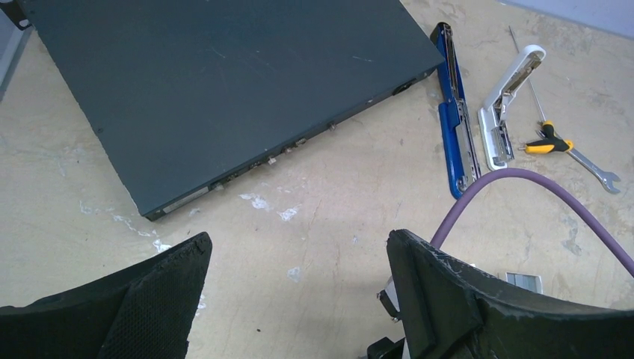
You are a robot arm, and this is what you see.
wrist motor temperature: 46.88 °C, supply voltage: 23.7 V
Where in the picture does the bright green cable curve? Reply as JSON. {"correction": "the cable is purple, not green", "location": "lower right"}
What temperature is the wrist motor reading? 46.88 °C
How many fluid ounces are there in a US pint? There are 16 US fluid ounces in a US pint.
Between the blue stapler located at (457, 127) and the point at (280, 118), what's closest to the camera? Going with the point at (280, 118).
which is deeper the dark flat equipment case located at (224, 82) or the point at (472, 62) That's the point at (472, 62).
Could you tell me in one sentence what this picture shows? A gripper's two dark fingers reach over a worn, light-coloured surface holding a large flat dark case, two staplers, a few hand tools and a purple cable.
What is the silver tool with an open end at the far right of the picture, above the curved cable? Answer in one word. Wrench
